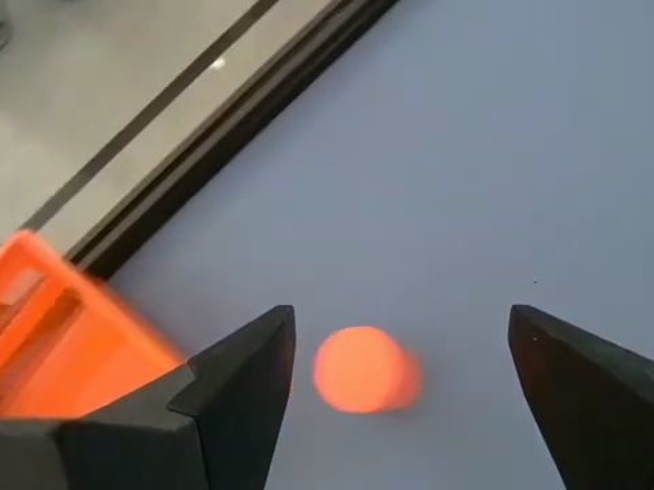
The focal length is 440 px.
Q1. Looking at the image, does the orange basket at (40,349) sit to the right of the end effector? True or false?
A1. false

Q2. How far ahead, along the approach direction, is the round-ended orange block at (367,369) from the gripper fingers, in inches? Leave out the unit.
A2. 1.3

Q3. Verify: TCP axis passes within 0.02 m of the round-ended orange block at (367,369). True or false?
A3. false

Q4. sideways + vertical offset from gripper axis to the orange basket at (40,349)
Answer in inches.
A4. left: 7.6, down: 3.2

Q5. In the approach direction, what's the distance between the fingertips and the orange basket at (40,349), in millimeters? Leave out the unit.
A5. 114

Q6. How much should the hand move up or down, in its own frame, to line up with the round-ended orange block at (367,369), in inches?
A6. down: 1.4

